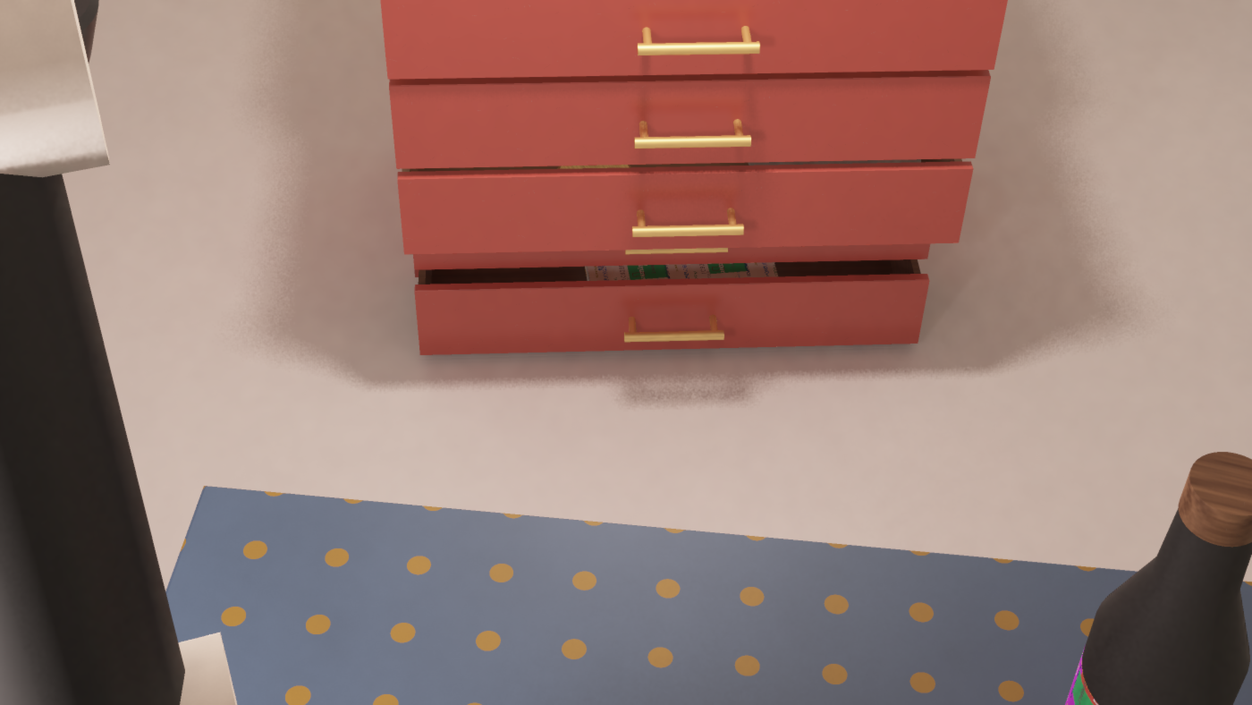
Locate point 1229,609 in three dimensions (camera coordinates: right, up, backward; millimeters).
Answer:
(223, -95, -657)

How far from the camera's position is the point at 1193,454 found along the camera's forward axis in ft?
6.527

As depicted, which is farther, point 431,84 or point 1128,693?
point 431,84

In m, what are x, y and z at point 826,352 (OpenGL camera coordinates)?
(0.237, -0.001, -2.095)

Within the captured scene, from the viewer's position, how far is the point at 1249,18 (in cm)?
261.1

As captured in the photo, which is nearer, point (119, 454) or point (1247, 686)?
point (119, 454)

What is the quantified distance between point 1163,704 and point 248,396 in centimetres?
149.7

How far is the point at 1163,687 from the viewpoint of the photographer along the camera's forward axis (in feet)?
2.198

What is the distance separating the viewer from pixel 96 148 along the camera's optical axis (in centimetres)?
46.5

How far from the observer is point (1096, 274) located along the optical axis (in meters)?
2.203

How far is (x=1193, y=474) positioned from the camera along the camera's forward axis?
63.0cm

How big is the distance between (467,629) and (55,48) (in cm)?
47.3

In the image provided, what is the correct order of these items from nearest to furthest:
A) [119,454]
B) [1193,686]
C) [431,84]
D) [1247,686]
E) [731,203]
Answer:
[119,454], [1193,686], [1247,686], [431,84], [731,203]

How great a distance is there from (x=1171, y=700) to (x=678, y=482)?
50.54 inches

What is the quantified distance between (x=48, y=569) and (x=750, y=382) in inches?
61.85

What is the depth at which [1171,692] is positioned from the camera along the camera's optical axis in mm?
670

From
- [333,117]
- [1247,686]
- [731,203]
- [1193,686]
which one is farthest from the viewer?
[333,117]

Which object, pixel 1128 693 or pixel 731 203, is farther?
pixel 731 203

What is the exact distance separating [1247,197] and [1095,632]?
176.7 centimetres

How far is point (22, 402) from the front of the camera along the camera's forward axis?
0.493 m

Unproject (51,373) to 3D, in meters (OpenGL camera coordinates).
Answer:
(-0.160, -0.006, -0.496)

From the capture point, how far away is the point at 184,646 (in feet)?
1.978

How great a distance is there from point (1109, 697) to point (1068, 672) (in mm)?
161
